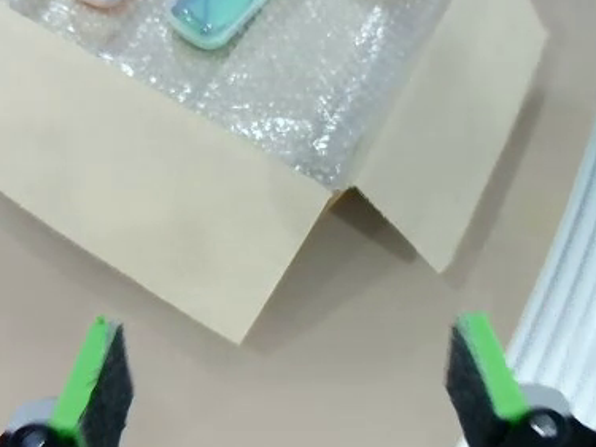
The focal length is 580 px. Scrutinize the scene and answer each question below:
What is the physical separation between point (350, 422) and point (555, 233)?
0.776 ft

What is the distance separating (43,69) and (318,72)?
217 mm

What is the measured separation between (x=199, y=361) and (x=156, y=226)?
110mm

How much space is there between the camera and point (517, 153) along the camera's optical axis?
478 millimetres

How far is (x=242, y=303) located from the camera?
38.0cm

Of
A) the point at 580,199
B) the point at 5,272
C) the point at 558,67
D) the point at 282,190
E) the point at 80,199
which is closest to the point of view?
the point at 282,190

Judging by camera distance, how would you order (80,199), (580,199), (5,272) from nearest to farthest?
(80,199) → (5,272) → (580,199)

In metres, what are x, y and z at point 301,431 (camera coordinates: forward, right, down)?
(0.416, 0.004, 0.157)

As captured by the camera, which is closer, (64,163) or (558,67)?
(64,163)

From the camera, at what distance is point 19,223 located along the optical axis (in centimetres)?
41.2

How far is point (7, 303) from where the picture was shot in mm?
401

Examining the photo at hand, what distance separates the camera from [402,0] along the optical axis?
46.7 centimetres

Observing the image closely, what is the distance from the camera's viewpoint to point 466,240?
45.8 centimetres

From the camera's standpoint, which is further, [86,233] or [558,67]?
[558,67]

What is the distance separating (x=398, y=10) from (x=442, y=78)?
0.121 m

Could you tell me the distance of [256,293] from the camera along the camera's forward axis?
14.79 inches

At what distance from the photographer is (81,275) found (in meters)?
0.413

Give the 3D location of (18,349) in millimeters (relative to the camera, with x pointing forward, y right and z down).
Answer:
(397, -210, 99)

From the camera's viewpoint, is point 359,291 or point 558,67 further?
point 558,67

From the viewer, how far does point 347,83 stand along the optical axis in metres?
0.453

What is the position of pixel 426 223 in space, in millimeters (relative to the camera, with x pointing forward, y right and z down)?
(388, 88, 1)

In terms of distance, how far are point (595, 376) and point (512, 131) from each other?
33.5 centimetres

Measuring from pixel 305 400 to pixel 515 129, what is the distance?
0.289 metres
